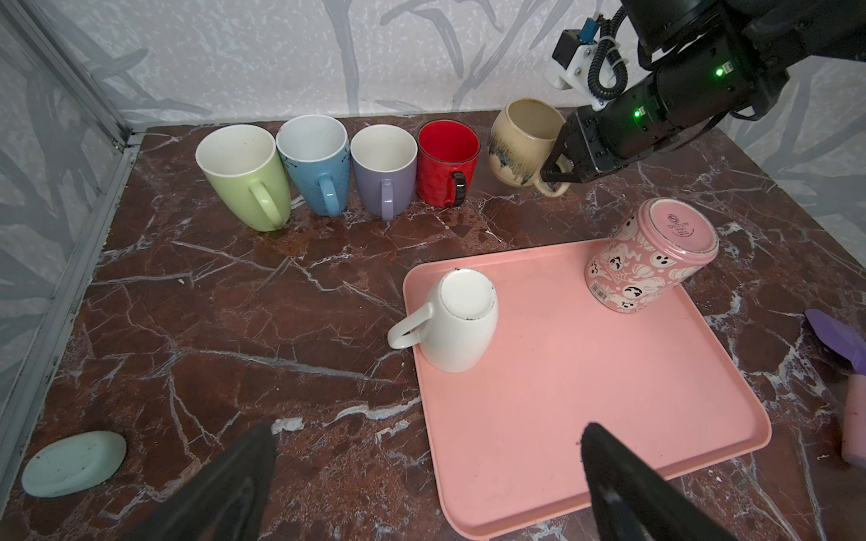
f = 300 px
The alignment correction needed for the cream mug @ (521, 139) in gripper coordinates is 11.3 cm right and 5.1 cm up.
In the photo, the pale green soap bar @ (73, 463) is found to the left of the gripper.
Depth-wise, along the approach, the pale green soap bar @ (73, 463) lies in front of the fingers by 9.3 cm.
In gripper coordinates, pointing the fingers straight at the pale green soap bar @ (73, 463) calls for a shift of 29.4 cm left and 15.8 cm down.
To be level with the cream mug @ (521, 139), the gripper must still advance 34.7 cm.
